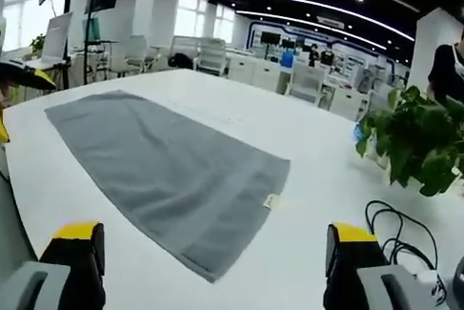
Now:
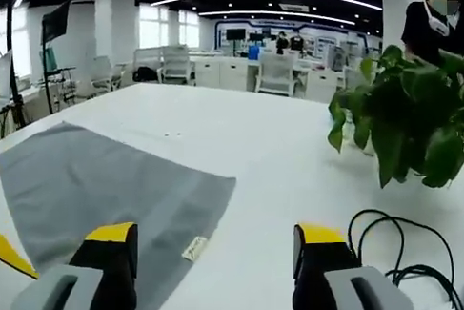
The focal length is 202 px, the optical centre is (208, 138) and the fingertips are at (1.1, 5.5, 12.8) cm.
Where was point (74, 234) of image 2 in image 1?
[164, 185]
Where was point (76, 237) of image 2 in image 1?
[167, 188]
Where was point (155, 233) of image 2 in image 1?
[238, 189]
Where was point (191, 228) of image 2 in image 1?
[265, 188]
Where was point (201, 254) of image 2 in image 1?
[275, 205]
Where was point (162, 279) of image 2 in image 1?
[251, 219]
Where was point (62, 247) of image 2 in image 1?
[151, 195]
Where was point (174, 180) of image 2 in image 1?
[245, 154]
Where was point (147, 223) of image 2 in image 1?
[230, 182]
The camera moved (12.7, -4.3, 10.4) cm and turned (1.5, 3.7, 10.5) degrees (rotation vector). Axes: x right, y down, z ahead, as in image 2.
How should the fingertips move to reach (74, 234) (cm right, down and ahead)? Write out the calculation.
In image 1: (164, 185)
Lens distortion: too large to triangulate
Depth by eye ≈ 23.5 cm
Right of the camera ≈ -20.5 cm
Down from the camera ≈ 14.8 cm
From the fingertips = (right, down, depth) - fingertips = (-20.5, 14.8, 23.5) - (1.1, 5.5, 12.8) = (-21.6, 9.3, 10.7) cm
Is that point where the fingertips would close? no
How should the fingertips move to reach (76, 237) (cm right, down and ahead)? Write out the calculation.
In image 1: (167, 188)
Lens distortion: too large to triangulate
Depth by eye ≈ 22.9 cm
Right of the camera ≈ -19.8 cm
Down from the camera ≈ 15.0 cm
From the fingertips = (right, down, depth) - fingertips = (-19.8, 15.0, 22.9) - (1.1, 5.5, 12.8) = (-20.9, 9.5, 10.1) cm
Is that point where the fingertips would close? no
